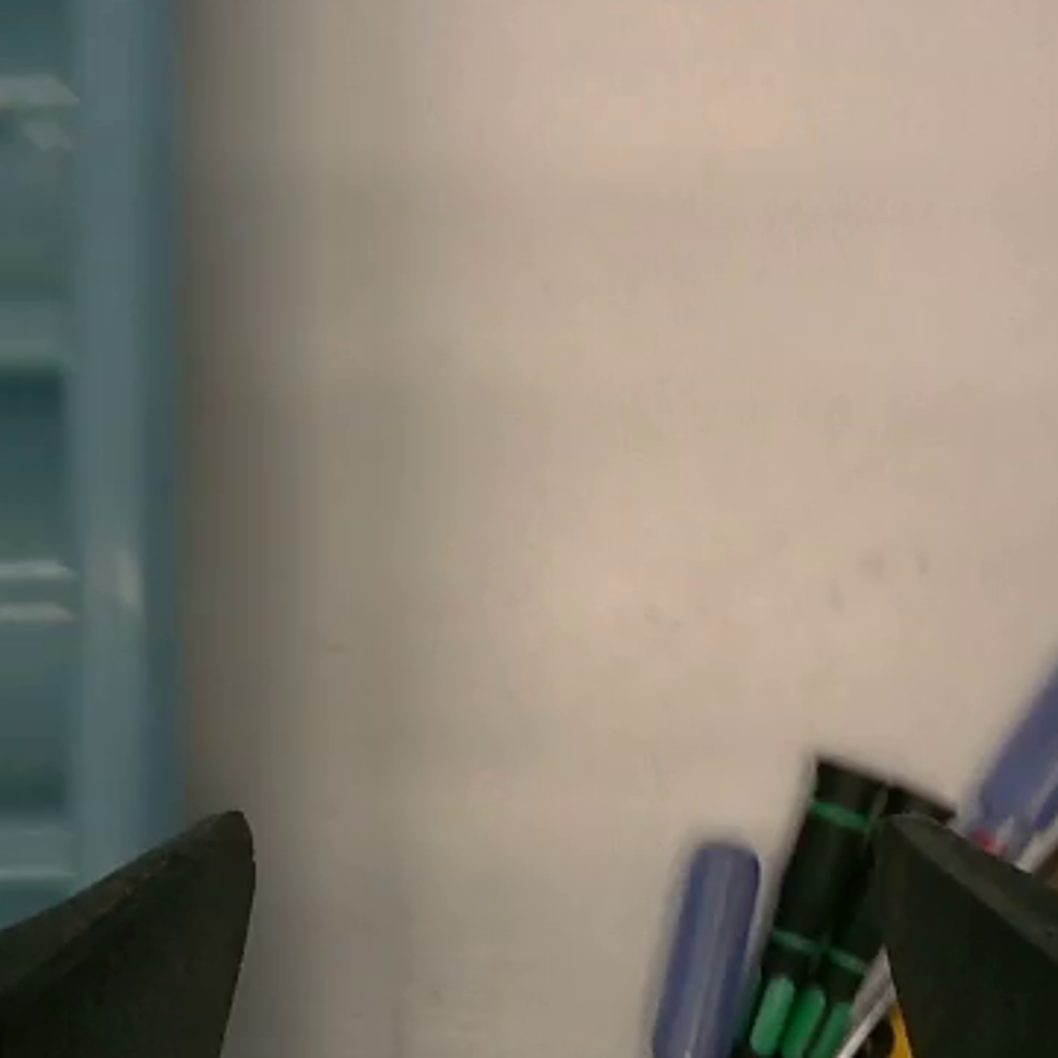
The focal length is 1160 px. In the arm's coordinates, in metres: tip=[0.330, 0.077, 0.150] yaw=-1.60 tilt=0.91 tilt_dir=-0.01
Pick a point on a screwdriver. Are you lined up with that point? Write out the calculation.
Screwdriver: at (709, 968)
Spot straight below the gripper: (578, 798)
Gap right in the picture ≈ 0.033 m
Gap up in the picture ≈ -0.043 m
Picture right, in the arm's axes = (cos(yaw), sin(yaw)) = (cos(-1.60), sin(-1.60)) = (-0.029, -1.000)
Picture up, in the arm's axes = (-sin(yaw), cos(yaw)) = (1.000, -0.029)
Move = gap right × picture right + gap up × picture up = 0.033 × (-0.029, -1.000) + (-0.043) × (1.000, -0.029) = (-0.044, -0.032) m
Goal = tip + move = (0.330, 0.077) + (-0.044, -0.032) = (0.286, 0.045) m
Distance to move = √((-0.044)² + (-0.032)²) = 0.054 m
Lined up (within 0.02 m)? 0.054 ≥ 0.02, so no
